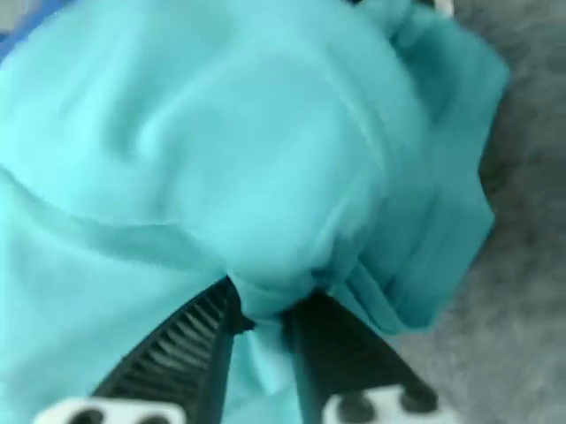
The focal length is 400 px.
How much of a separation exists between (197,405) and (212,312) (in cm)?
3.2

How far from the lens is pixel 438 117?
13.0 centimetres

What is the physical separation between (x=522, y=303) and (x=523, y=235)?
0.025 m

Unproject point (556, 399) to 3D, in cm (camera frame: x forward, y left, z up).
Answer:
(14.1, -10.0, -6.8)

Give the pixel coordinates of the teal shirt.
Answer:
(266, 159)

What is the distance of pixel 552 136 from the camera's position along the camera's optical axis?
14.0cm

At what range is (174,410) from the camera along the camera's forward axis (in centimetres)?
7.4

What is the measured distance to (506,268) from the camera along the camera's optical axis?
147 mm

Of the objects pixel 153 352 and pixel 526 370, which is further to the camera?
pixel 526 370

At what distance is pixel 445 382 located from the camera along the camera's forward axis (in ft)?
0.514

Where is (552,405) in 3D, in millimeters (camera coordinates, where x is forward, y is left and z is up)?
(141, -99, -70)

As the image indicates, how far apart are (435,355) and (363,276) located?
58mm

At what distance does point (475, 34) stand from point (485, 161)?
0.155 feet

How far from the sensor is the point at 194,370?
8.7 centimetres

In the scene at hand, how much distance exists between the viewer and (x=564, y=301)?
0.140m

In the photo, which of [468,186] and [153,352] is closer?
[153,352]

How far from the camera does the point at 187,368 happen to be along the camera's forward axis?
0.287 ft
